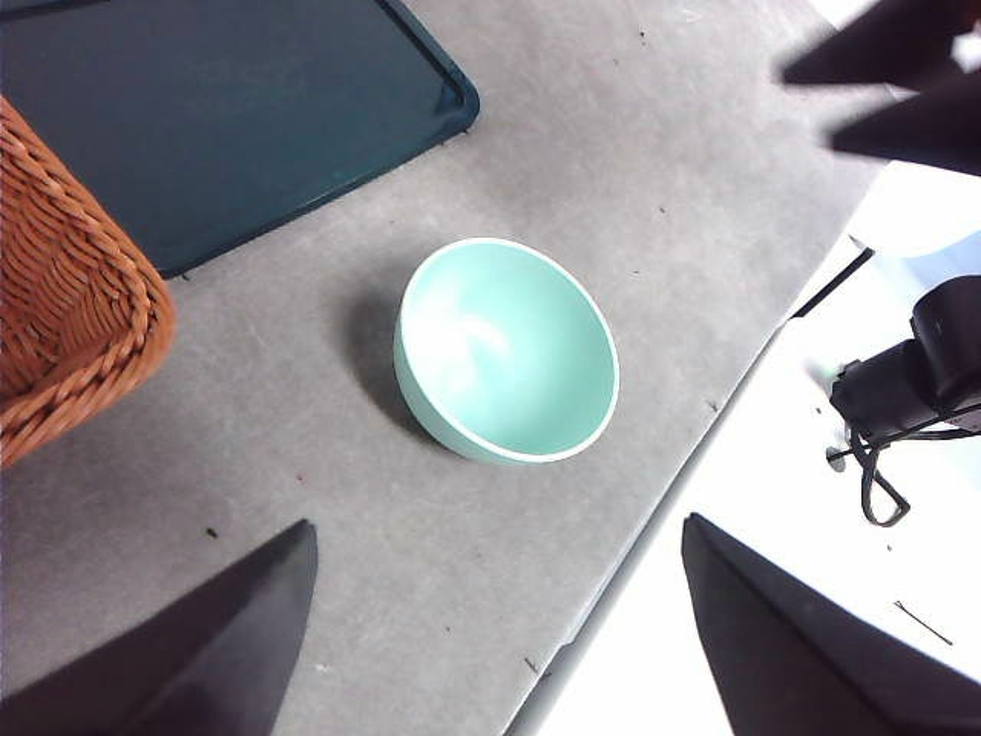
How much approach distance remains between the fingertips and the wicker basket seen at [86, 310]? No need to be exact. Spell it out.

six inches

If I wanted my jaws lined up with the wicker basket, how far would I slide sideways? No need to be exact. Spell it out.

six inches to the left

